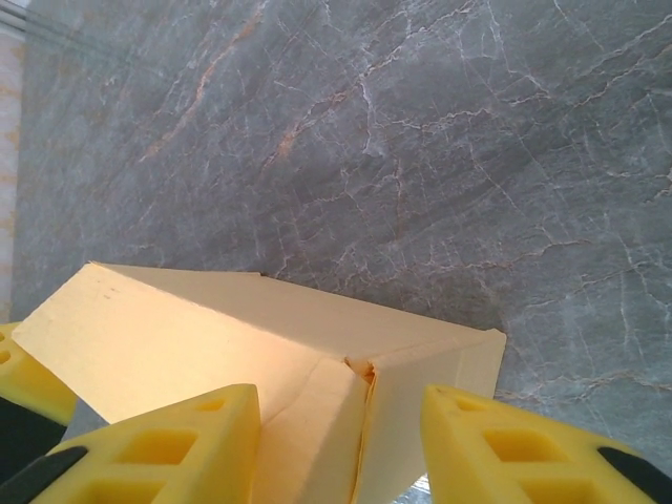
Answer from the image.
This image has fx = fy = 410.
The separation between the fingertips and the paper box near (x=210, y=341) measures 4.4 cm.
